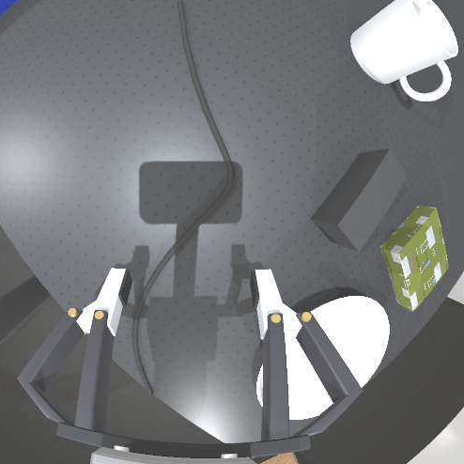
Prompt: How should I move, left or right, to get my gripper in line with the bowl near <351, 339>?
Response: right

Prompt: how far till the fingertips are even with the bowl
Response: approximately 0.031 metres

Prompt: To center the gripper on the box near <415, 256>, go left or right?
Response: right

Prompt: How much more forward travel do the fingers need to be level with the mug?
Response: approximately 0.138 metres

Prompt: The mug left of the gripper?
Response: nope

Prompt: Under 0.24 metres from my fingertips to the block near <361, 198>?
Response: yep

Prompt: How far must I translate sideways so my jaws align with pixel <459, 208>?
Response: right by 0.420 metres

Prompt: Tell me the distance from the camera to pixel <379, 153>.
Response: approximately 0.193 metres

